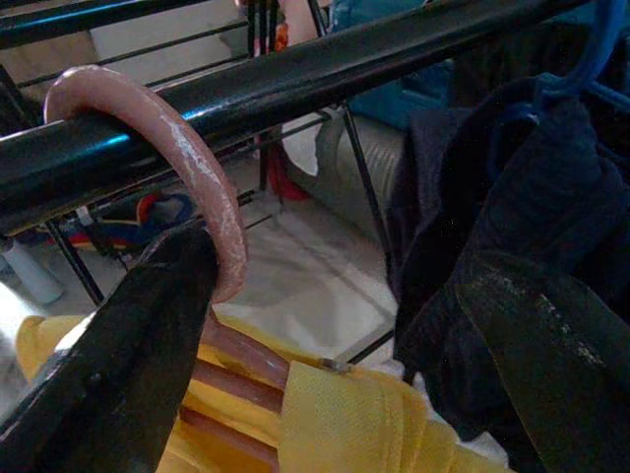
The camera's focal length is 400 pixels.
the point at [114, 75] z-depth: 76 millimetres
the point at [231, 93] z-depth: 109 millimetres
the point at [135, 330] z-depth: 62 millimetres
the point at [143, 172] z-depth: 94 millimetres
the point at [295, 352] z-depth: 132 millimetres
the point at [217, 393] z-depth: 137 millimetres
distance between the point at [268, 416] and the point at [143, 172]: 86 millimetres
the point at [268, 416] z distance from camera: 131 millimetres
